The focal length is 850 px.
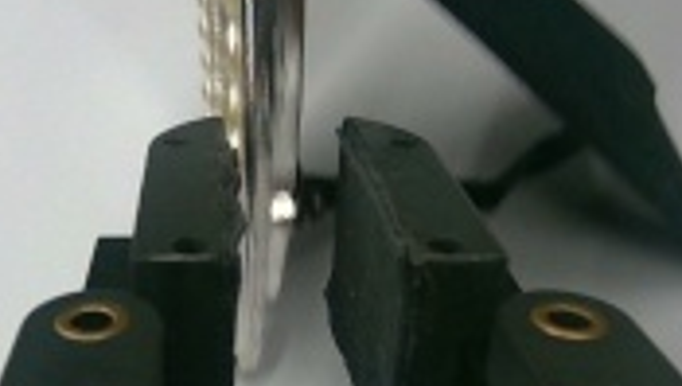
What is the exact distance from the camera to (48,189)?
10.43 inches

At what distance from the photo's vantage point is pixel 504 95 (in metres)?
0.237

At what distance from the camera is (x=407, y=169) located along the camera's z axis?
101 millimetres

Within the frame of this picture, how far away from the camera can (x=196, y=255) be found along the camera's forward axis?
81 mm

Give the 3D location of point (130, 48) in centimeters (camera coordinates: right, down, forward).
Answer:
(-7.6, -5.2, 29.8)

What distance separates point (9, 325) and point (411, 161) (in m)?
0.172

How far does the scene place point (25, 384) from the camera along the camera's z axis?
66 mm

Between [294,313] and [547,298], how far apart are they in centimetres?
13.5

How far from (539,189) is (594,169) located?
0.013m

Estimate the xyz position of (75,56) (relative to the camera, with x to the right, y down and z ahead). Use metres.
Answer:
(-0.098, -0.050, 0.304)

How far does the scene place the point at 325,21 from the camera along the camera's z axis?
0.909 feet

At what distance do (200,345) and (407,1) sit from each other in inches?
8.11

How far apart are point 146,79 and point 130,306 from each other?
0.717 feet

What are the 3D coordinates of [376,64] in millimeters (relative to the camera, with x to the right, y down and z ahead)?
(9, -38, 258)

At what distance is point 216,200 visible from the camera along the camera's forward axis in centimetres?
9.3

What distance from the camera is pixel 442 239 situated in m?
0.087

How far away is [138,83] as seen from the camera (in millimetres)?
285
